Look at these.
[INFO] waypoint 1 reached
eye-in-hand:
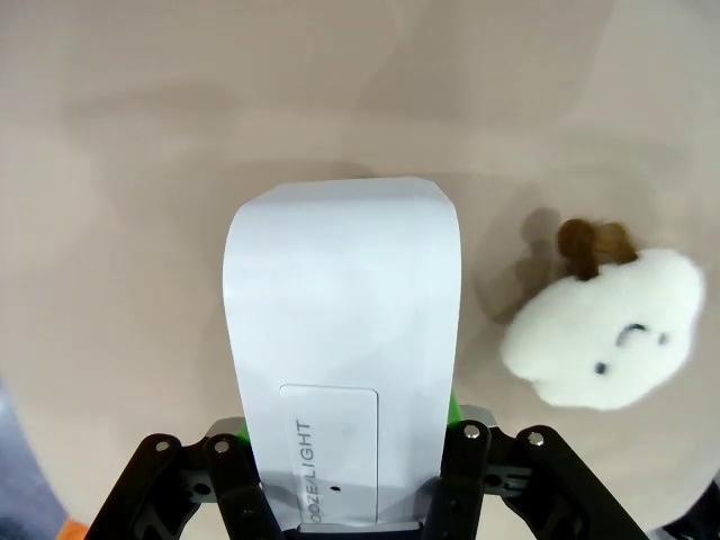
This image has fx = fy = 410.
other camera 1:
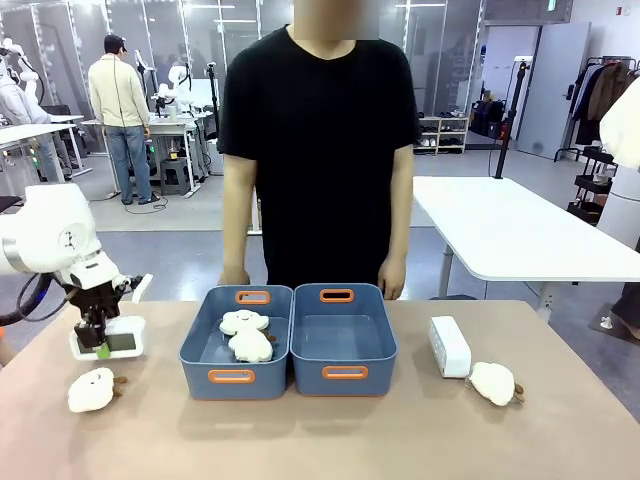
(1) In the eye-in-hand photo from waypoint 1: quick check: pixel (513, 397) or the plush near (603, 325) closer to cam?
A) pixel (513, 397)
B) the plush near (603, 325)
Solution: B
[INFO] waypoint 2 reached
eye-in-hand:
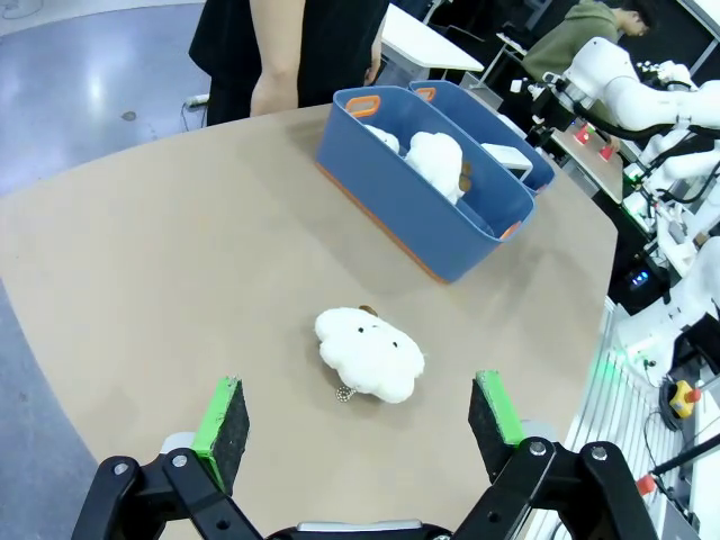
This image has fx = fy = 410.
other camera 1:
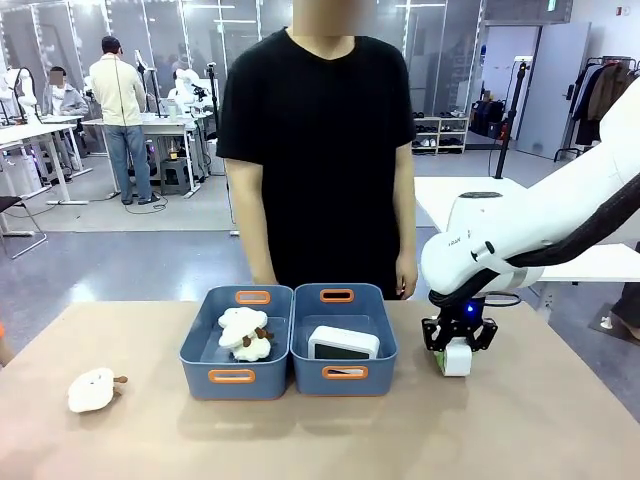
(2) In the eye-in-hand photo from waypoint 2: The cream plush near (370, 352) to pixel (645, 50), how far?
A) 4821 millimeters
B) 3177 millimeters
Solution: A
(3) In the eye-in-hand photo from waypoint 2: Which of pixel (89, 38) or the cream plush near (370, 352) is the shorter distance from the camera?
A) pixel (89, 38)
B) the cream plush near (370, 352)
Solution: B
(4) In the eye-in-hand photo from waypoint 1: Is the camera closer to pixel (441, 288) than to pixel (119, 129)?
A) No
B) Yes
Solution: B
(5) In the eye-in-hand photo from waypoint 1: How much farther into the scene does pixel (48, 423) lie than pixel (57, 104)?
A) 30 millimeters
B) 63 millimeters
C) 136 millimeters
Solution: B
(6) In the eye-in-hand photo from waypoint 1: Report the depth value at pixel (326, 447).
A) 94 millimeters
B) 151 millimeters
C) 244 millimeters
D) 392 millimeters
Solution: A
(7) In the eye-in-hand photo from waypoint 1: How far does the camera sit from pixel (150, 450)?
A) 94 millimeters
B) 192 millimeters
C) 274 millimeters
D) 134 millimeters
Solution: A
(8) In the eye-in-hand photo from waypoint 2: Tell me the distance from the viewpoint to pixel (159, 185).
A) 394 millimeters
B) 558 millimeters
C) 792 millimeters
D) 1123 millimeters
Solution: A
